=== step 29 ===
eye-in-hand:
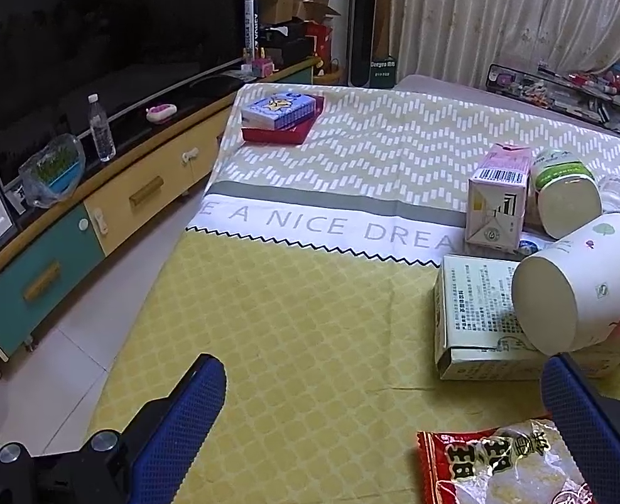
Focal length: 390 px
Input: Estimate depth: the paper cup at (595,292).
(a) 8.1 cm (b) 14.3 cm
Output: b
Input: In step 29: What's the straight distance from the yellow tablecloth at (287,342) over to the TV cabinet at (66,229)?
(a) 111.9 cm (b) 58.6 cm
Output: a
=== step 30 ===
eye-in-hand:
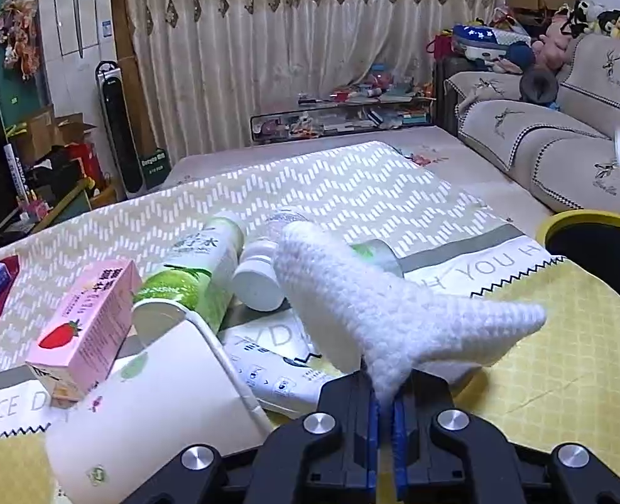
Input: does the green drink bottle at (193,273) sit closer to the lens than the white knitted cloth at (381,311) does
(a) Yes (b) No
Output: b
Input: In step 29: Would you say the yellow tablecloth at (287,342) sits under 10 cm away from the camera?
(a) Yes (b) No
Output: b
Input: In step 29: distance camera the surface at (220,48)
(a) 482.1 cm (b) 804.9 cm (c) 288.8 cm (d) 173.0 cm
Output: d
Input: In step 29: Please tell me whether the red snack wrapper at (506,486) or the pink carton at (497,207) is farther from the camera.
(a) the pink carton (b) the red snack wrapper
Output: a
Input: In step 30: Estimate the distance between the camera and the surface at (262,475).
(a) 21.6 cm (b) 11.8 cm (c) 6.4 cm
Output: c
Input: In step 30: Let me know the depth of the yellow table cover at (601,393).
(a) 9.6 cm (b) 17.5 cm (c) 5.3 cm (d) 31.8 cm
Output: b
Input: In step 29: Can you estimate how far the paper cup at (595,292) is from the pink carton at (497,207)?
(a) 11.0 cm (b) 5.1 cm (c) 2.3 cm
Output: a
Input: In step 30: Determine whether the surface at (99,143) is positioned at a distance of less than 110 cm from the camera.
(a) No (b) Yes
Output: a
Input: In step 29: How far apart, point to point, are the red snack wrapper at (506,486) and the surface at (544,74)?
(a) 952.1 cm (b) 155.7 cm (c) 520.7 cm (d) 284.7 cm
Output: d
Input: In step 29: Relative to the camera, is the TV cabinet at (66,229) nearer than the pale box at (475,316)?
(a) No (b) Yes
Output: a
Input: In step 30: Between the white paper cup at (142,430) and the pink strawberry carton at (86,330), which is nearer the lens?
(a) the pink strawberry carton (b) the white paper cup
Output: b
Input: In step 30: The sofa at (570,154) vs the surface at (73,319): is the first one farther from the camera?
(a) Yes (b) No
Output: a
